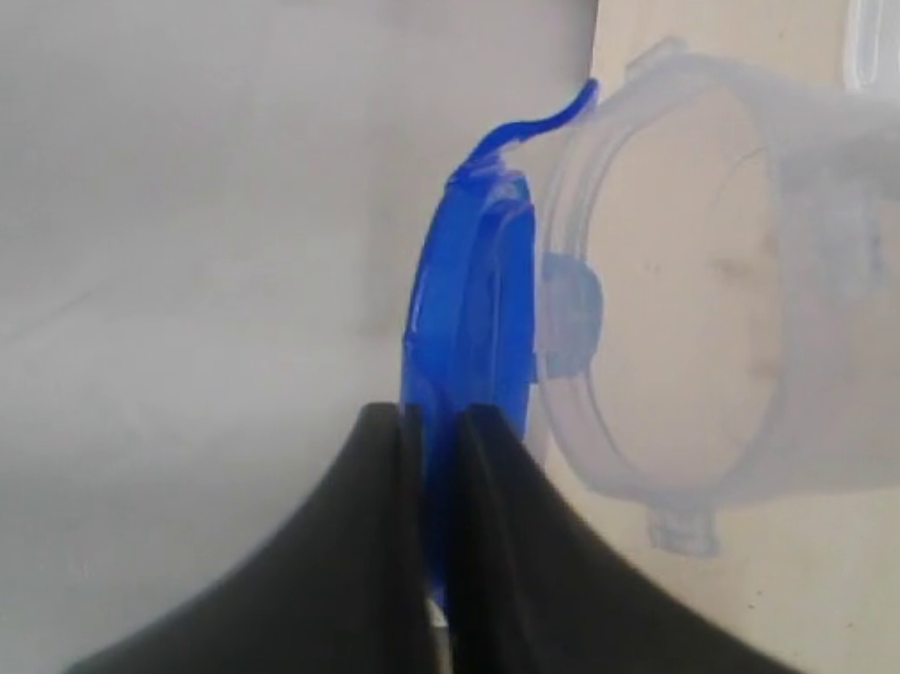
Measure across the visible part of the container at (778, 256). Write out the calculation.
Physical size ≈ 17.3 cm
Opposite edges: (775, 75), (775, 495)
Apparent size = 495 - 75 = 420 px
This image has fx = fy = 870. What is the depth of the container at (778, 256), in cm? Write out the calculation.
Distance = focal length * physical size / apparent size = 870 * 17.3 / 420 = 35.8 cm
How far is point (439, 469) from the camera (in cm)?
9.9
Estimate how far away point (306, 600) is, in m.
0.068
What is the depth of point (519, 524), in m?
0.084
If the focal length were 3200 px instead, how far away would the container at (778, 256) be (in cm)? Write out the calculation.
Distance = focal length * physical size / apparent size = 3200 * 17.3 / 420 = 131.8 cm
